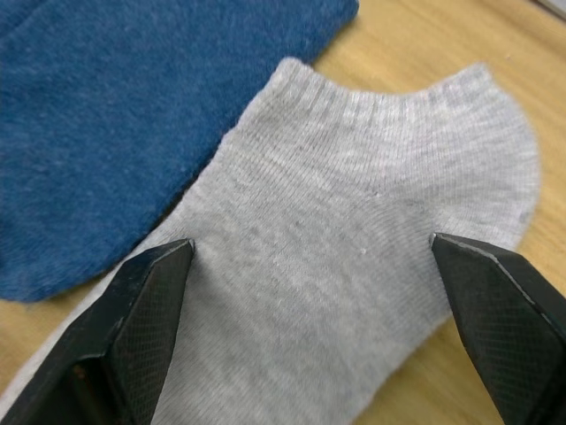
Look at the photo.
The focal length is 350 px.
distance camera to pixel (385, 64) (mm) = 141
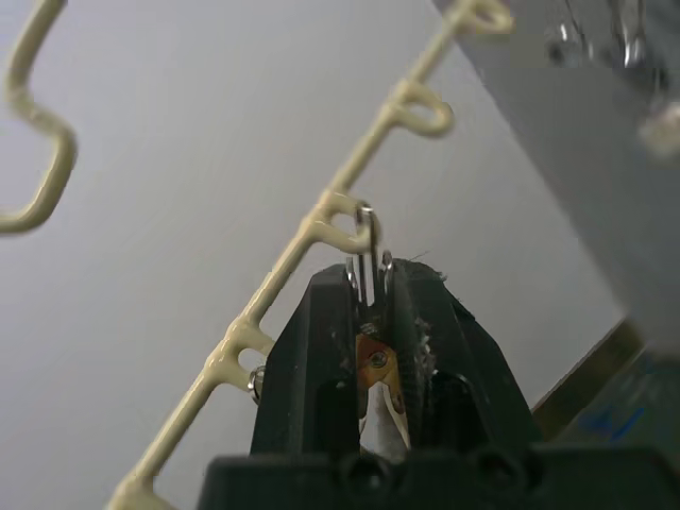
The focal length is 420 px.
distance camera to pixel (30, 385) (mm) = 670
